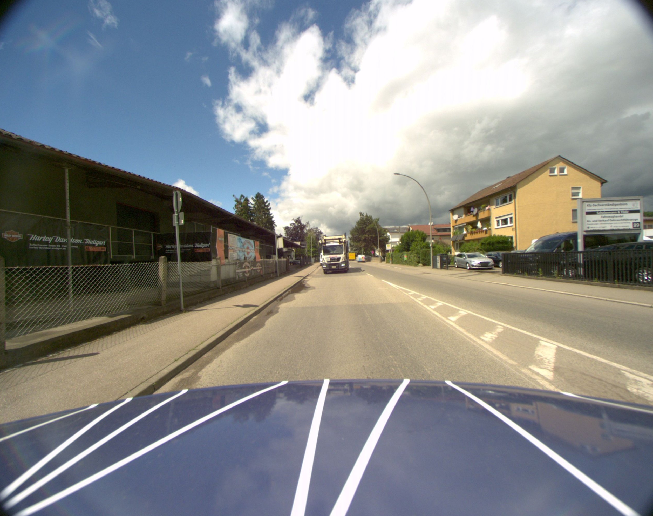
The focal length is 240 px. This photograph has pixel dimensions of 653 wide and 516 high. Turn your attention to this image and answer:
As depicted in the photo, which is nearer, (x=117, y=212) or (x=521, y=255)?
(x=117, y=212)

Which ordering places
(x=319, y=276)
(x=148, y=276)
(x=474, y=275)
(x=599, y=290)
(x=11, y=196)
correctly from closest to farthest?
(x=11, y=196), (x=599, y=290), (x=148, y=276), (x=474, y=275), (x=319, y=276)

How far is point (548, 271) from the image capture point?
11522mm

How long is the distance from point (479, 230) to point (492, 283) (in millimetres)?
26267

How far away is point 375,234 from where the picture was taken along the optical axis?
188 ft

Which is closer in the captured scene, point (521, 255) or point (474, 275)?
point (521, 255)

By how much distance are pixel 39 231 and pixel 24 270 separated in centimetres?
109

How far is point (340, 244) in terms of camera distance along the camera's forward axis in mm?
22901

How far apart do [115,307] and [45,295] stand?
4113 millimetres

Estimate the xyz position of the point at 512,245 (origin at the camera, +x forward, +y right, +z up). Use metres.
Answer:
(32.17, 25.38, 1.70)

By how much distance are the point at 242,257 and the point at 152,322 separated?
8870 millimetres

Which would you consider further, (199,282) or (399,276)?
(399,276)

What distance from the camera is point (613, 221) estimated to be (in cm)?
1044

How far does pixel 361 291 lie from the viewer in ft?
35.9

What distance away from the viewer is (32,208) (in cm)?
774

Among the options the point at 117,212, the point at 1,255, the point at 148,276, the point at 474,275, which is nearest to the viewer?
the point at 1,255

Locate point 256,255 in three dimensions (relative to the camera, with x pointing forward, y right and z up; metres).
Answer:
(17.02, -5.03, 0.16)

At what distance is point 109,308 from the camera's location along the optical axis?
7.06 m

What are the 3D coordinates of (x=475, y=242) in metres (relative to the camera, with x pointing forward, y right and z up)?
(38.33, 24.17, 2.49)

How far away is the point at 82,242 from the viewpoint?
299 inches

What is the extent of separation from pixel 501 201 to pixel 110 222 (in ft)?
127

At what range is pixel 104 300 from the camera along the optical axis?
8.27 metres

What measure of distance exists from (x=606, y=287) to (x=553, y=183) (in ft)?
87.1
